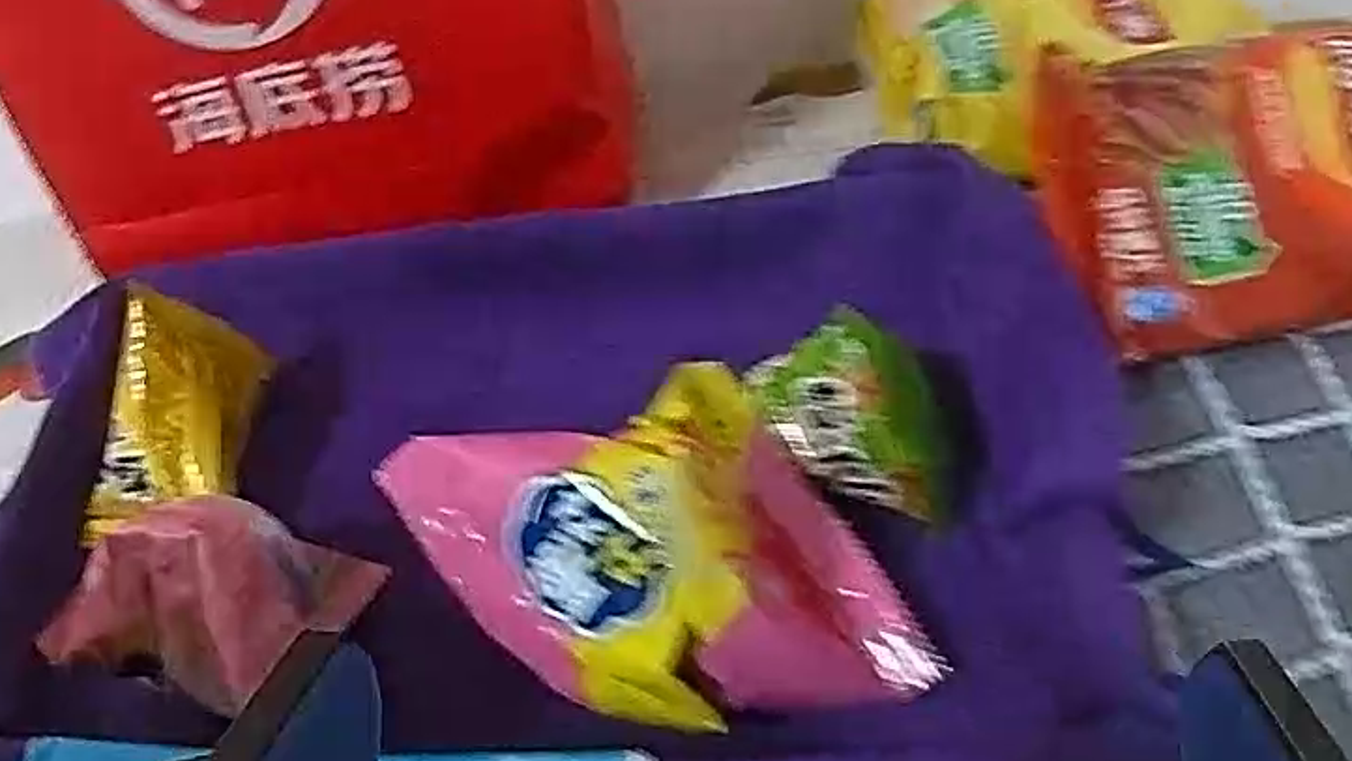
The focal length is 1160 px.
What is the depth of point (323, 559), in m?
0.303
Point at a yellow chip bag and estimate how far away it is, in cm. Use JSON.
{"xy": [1021, 42], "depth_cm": 41.0}
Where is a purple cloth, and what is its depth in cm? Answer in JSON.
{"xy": [570, 300], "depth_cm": 38.2}
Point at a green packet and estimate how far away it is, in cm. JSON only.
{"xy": [854, 417], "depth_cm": 29.8}
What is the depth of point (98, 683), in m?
0.295
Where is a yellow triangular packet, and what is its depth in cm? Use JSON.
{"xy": [160, 417], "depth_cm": 31.5}
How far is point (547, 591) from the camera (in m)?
0.250
